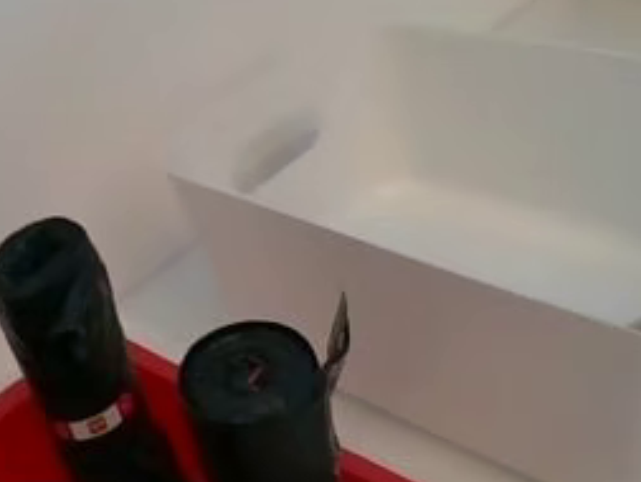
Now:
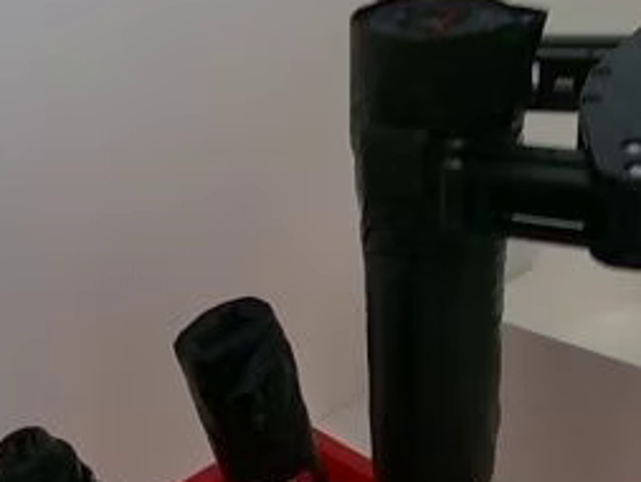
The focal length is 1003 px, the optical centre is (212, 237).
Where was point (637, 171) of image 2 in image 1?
moved
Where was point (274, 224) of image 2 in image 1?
[55, 113]
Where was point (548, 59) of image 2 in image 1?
moved
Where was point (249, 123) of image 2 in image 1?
[25, 4]
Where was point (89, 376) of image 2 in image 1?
out of view
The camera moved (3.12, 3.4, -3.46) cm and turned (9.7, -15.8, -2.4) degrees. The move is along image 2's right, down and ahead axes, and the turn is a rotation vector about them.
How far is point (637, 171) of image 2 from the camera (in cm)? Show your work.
Match in image 1: it moved, so can't triangulate
Estimated depth ≈ 22.9 cm
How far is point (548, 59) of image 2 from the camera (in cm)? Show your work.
Match in image 1: it moved, so can't triangulate
Estimated depth ≈ 28.5 cm
